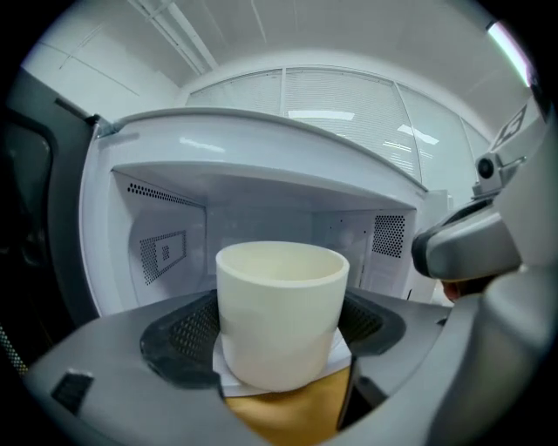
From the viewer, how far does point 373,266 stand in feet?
0.583

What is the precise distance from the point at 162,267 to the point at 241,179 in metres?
0.192

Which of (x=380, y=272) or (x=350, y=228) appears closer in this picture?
(x=380, y=272)

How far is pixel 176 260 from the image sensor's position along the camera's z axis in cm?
20.2

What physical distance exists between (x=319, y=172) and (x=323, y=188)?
0.056 feet

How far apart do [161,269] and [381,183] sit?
0.938 ft

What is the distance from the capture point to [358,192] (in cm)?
9.3

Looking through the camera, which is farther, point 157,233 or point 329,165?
point 157,233

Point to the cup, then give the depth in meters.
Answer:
(282, 313), 0.043 meters

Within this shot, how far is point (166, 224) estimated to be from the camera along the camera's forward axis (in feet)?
0.541

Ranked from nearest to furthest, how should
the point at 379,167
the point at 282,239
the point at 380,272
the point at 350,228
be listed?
1. the point at 379,167
2. the point at 380,272
3. the point at 350,228
4. the point at 282,239

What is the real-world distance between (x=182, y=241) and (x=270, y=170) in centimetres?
25.6

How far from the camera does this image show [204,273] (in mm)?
300

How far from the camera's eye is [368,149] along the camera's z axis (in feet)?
0.266

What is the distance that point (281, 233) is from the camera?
35.9 cm

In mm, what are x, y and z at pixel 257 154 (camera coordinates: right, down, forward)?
(-11, -37, 64)

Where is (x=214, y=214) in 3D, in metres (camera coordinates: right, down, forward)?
(-0.165, -0.023, 0.314)

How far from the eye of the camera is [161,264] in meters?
0.153
